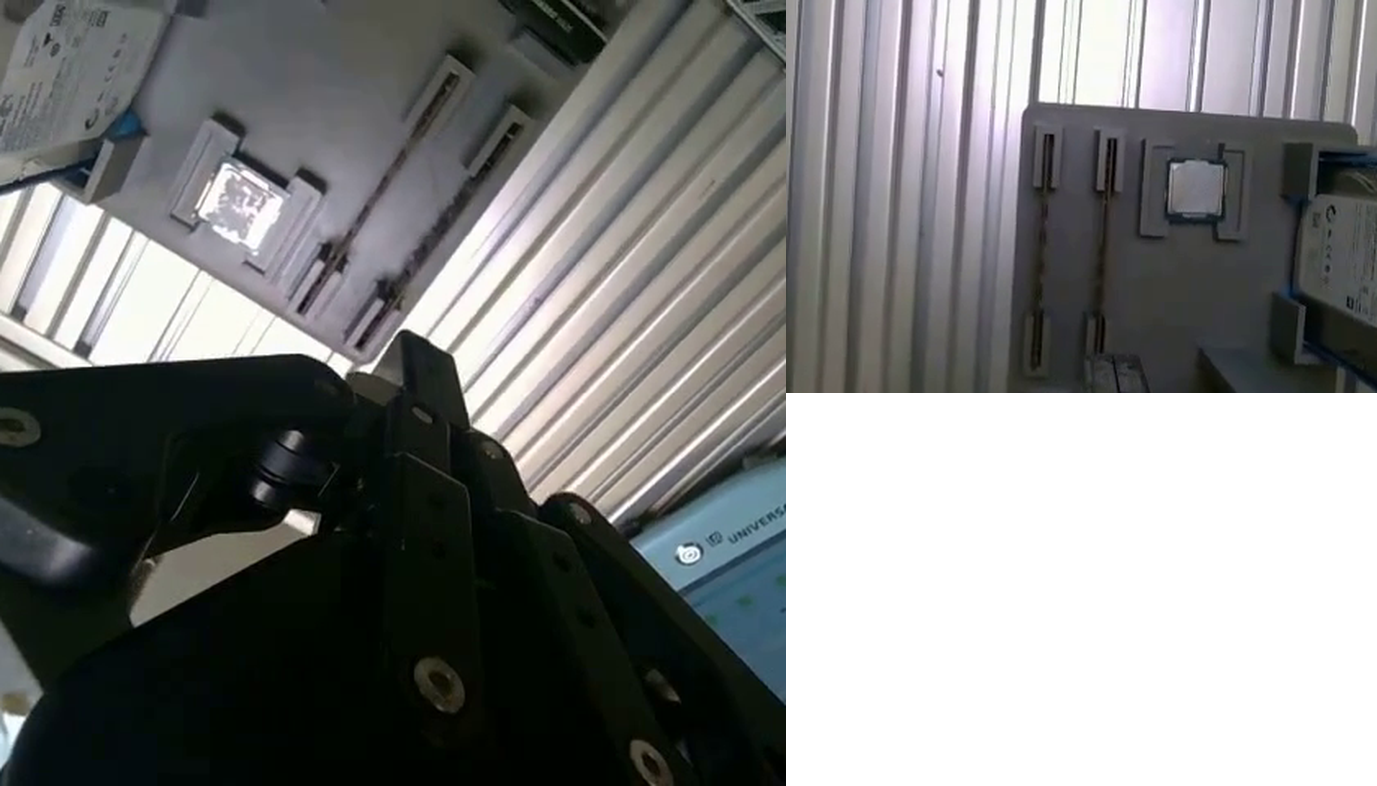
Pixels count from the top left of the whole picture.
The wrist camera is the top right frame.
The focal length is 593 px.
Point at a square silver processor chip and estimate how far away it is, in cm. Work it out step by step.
Position in the image: (1193, 187)
Opposite edges: (1196, 160), (1196, 219)
Size in the image = 219 - 160 = 59 px
Physical size ~ 3.4 cm
Distance from the camera = focal length * physical size / size in the image = 593 * 3.4 / 59 = 34.2 cm
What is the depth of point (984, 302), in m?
0.367
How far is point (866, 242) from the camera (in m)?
0.360
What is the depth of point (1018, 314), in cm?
35.9
